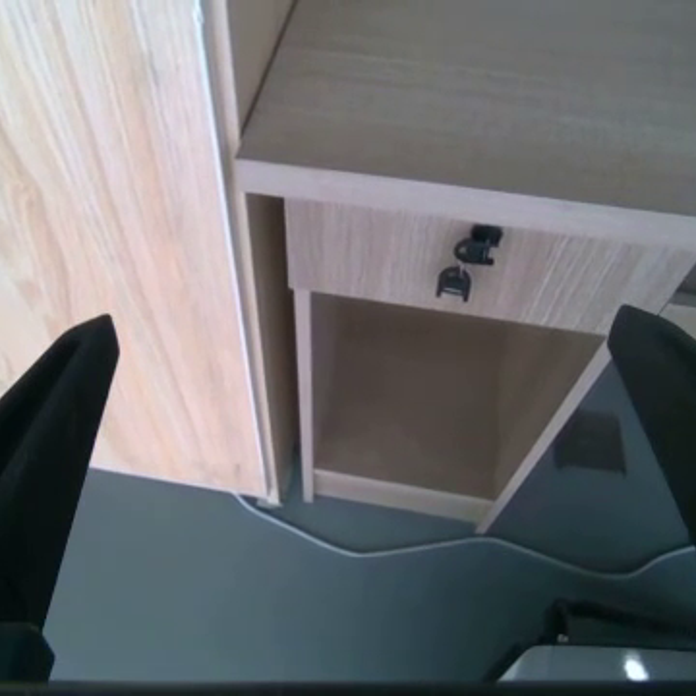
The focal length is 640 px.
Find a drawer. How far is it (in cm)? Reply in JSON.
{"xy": [368, 254], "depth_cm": 50.0}
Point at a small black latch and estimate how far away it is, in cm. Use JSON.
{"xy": [453, 277], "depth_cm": 47.4}
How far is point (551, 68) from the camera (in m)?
0.481
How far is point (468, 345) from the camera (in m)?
1.054
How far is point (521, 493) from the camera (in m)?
1.056
